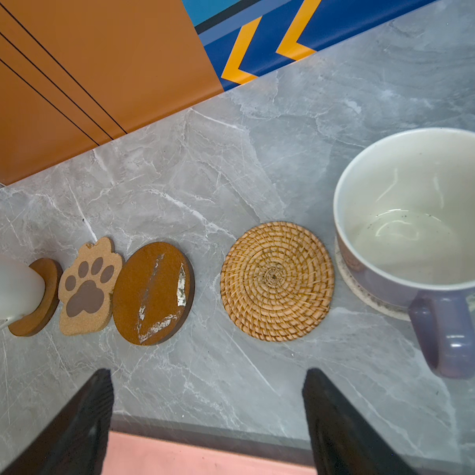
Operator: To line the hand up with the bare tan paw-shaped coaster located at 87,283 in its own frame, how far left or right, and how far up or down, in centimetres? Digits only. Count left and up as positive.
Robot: 16.4, -13.5
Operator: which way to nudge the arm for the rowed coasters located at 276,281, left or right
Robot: right
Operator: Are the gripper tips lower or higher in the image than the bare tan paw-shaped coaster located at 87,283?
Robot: lower
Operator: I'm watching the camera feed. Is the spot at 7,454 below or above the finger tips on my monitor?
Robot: below
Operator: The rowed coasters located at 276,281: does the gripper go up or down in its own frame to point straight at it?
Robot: down
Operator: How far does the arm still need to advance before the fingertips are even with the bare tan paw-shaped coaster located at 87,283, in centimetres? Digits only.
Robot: 23.3
